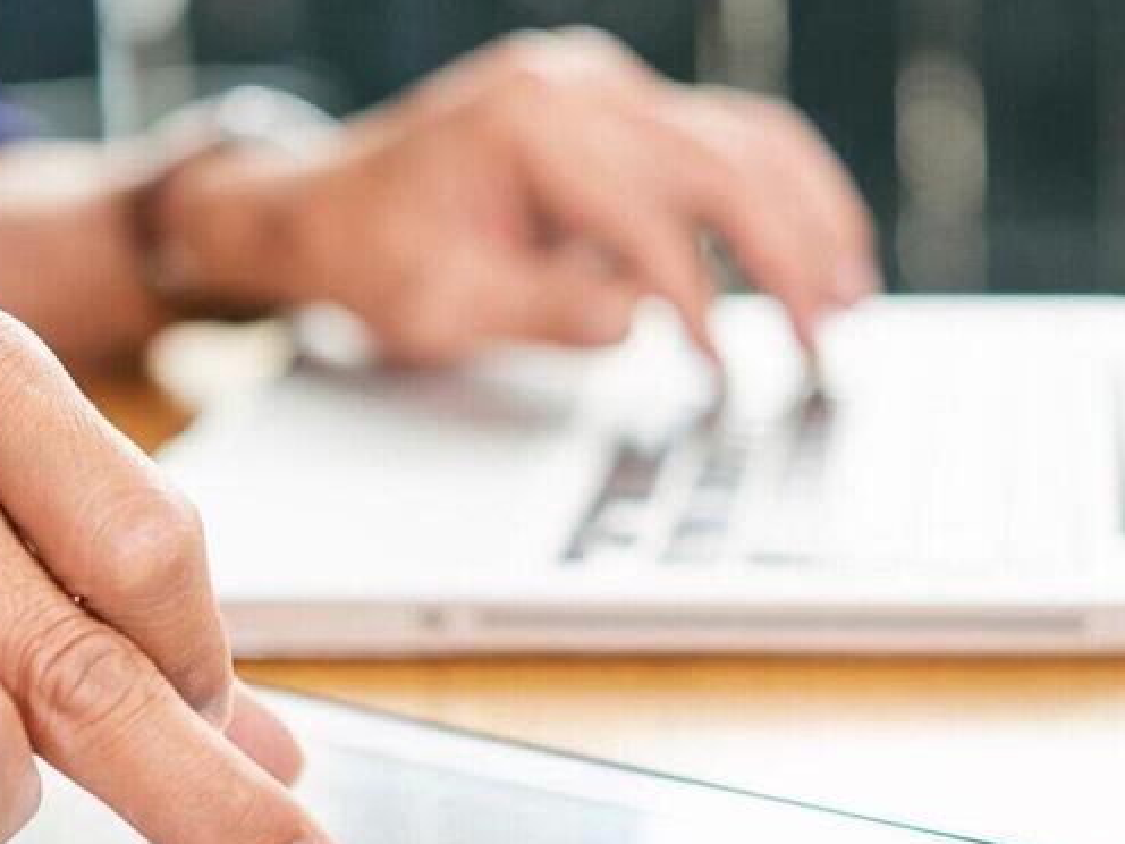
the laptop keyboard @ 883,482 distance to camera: 830 mm
